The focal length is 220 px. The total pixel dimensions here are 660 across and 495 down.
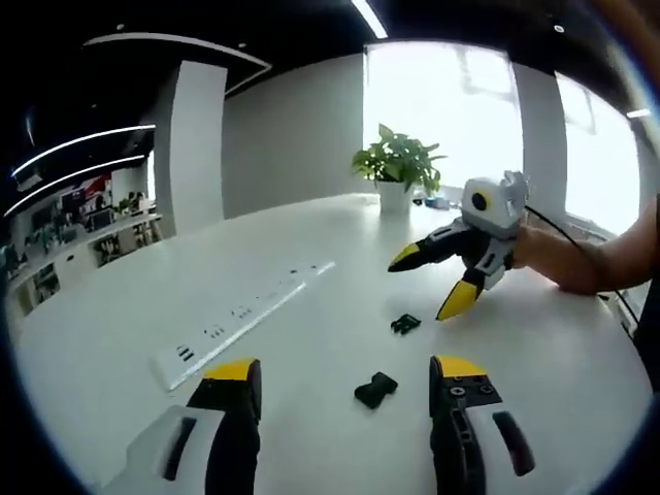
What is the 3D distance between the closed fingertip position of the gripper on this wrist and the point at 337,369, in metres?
0.055

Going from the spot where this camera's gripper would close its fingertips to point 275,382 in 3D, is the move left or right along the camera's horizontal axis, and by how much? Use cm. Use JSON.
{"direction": "left", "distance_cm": 4.7}

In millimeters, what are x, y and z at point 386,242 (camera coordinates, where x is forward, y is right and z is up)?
(477, 102, 37)

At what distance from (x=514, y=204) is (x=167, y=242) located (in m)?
0.787

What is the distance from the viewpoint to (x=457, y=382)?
7.4 cm

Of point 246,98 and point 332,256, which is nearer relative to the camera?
point 332,256

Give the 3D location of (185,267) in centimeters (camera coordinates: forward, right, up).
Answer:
(34.3, -29.7, -1.5)

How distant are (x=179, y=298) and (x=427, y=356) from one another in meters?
0.315

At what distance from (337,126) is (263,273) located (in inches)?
92.93

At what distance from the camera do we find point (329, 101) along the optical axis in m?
2.048

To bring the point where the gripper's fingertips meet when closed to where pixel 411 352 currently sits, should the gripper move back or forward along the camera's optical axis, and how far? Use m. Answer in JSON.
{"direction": "forward", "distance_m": 0.053}

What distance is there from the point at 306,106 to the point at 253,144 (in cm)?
95.6

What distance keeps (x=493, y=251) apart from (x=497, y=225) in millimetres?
30

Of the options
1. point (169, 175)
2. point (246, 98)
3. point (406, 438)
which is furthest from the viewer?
point (246, 98)

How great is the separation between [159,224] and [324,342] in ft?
9.414

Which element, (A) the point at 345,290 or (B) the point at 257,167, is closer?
(A) the point at 345,290

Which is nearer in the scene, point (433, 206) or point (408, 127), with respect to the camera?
point (433, 206)

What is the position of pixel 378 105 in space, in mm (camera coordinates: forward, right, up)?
(1975, 435, 1720)

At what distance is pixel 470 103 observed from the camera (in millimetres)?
1516

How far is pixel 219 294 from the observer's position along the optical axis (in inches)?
10.38

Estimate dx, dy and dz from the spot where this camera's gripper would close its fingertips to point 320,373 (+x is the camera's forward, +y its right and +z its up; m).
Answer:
(0.034, -0.013, -0.041)

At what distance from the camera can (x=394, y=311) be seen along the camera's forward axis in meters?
0.238

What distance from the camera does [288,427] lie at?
11.0cm

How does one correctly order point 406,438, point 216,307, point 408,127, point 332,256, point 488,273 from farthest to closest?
1. point 408,127
2. point 332,256
3. point 216,307
4. point 488,273
5. point 406,438

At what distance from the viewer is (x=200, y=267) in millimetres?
346

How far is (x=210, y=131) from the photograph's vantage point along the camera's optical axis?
1.838 metres

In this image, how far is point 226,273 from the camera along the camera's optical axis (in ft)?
1.066
